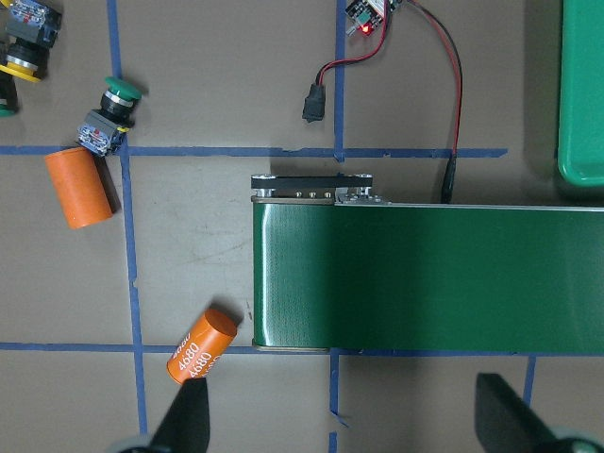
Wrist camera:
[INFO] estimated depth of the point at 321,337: 44.5cm.
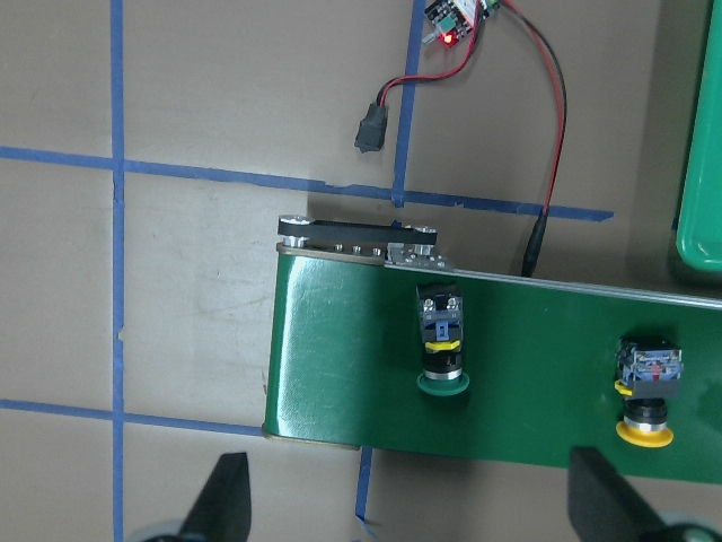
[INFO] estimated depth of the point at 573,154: 43.8cm.
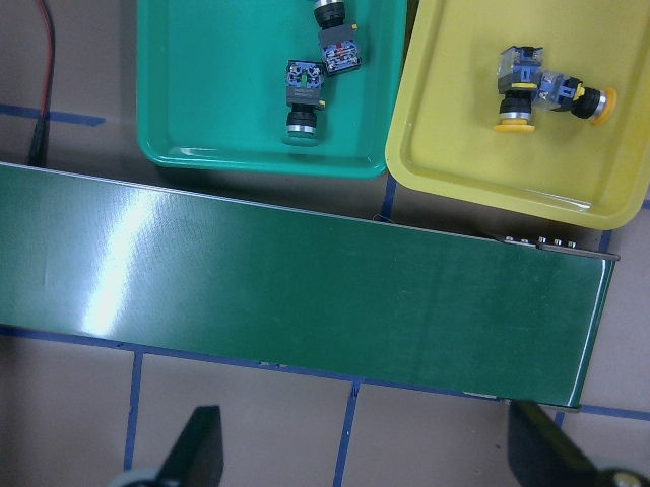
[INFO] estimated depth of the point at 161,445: 54.6cm.
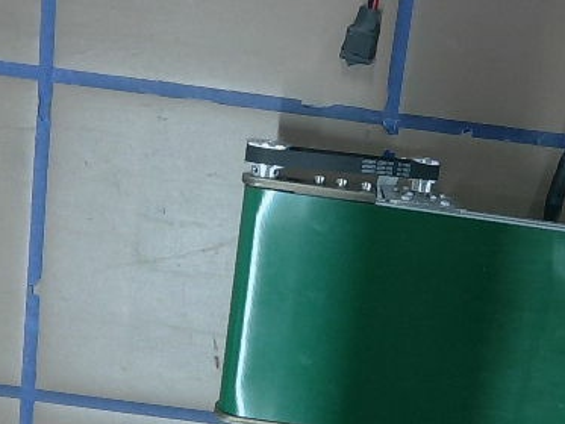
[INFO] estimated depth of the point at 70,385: 53.8cm.
